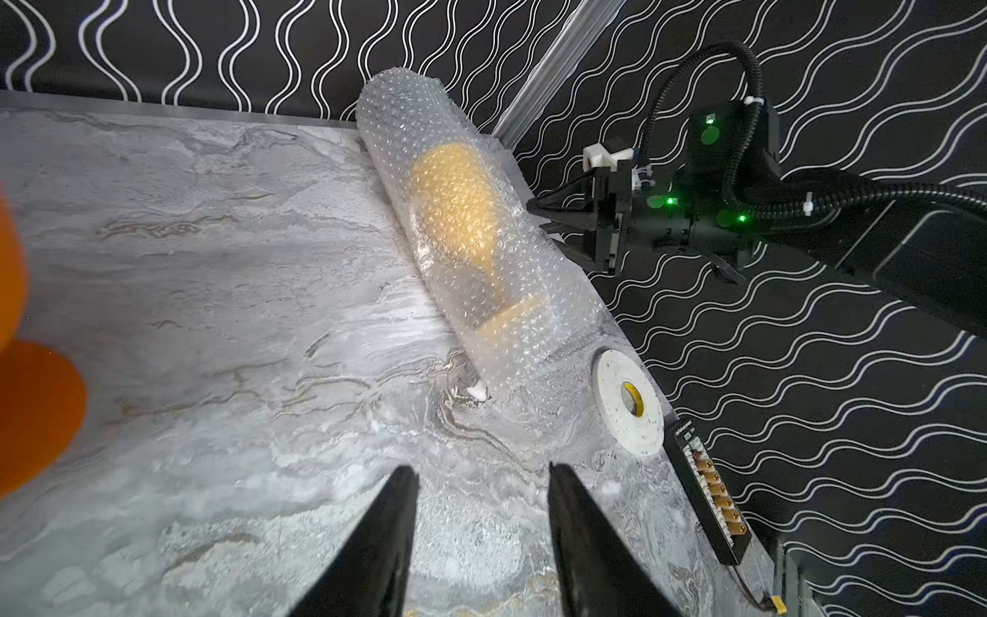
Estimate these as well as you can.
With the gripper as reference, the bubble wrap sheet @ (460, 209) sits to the left.
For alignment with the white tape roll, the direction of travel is right.
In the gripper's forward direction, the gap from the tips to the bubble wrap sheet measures 28.1 cm.
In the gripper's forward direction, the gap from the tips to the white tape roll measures 29.1 cm.
